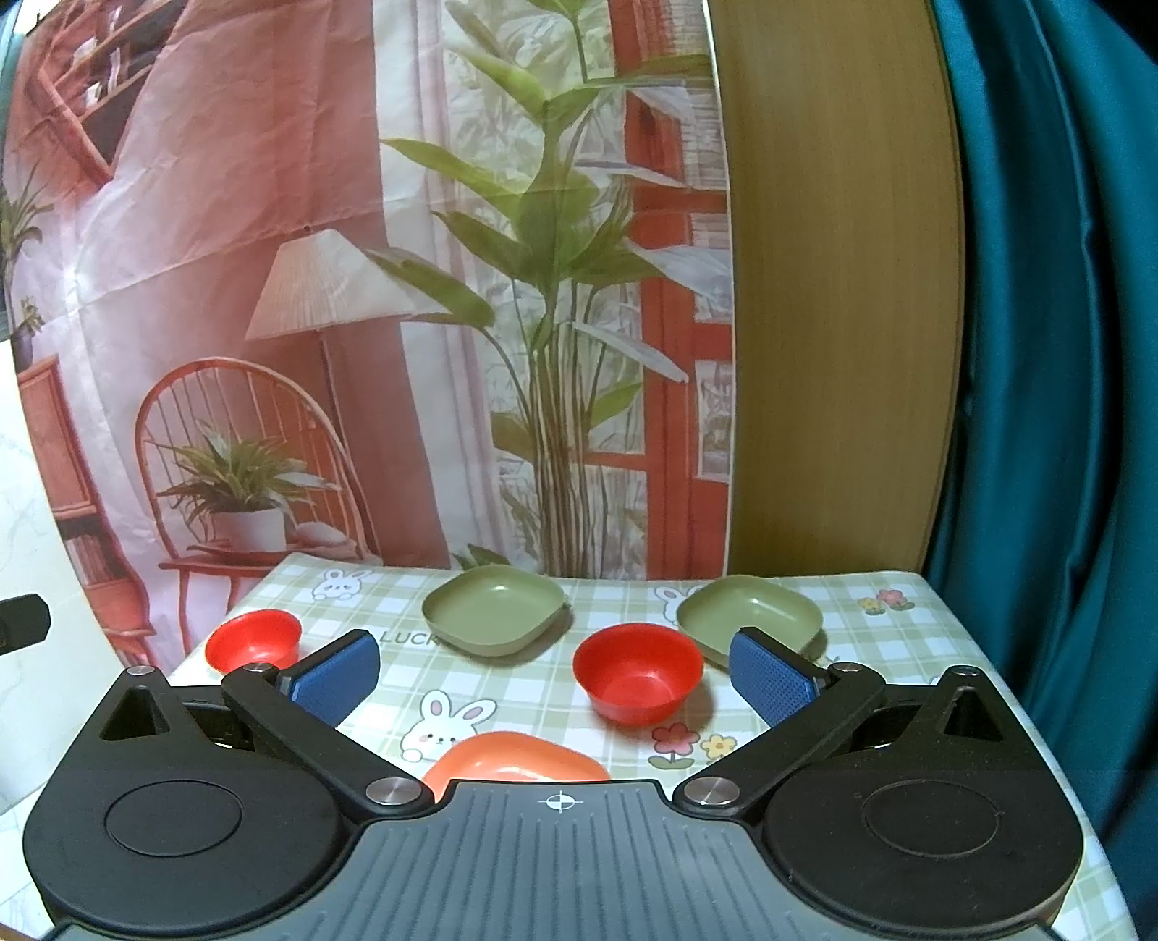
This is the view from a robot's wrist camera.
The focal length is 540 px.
- Looking at the gripper camera image, is the red bowl at pixel (637, 671) narrower than 26 centimeters? Answer yes or no.
- yes
- In this photo, which way must the green plate at pixel (492, 609) travel vertically to reach the orange plate at pixel (492, 756): up or down?
- down
- The location of the orange plate at pixel (492, 756): how do I move the red bowl at pixel (637, 671) there, using the camera's left/right, up/down and forward/back? Round it.
- left 13 centimeters, down 3 centimeters, back 12 centimeters
- is the orange plate at pixel (492, 756) farther from the camera than the green plate at pixel (492, 609) or closer? one word please
- closer
